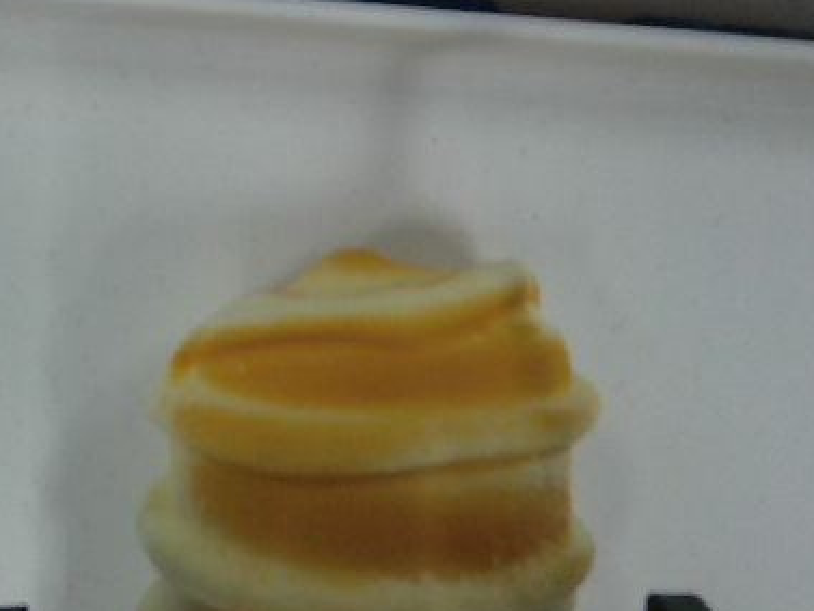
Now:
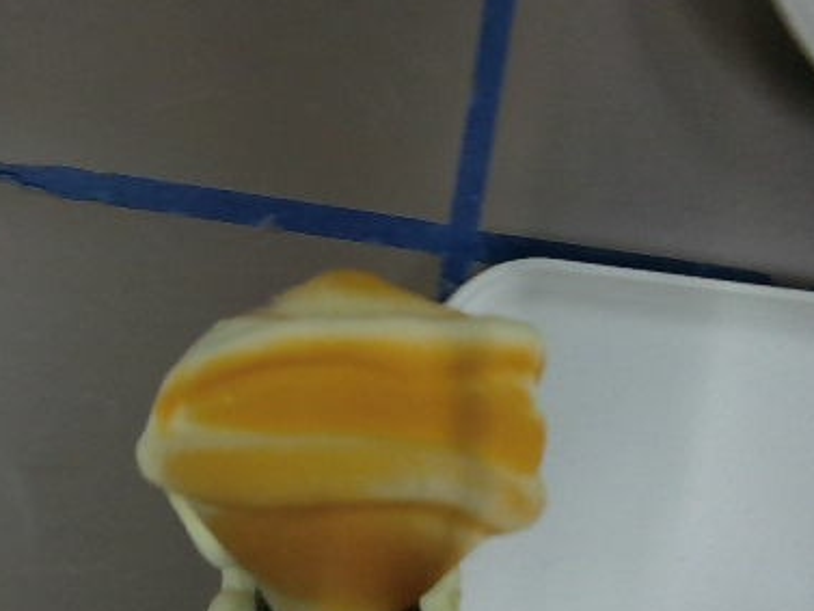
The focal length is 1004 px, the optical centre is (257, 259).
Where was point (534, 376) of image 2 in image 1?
moved
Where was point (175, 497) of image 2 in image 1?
moved
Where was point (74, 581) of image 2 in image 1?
out of view
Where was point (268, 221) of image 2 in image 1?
out of view
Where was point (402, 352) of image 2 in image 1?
moved
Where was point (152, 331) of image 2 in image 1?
out of view
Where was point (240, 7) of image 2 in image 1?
out of view
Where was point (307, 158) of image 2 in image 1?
out of view
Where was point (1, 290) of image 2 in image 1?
out of view
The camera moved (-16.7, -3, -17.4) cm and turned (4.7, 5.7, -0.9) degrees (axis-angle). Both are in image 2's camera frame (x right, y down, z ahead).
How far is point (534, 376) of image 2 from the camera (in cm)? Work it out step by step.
Match in image 1: it moved, so can't triangulate
Depth by eye ≈ 13.9 cm
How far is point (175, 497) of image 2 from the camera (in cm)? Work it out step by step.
Match in image 1: it moved, so can't triangulate
Depth by eye ≈ 13.7 cm
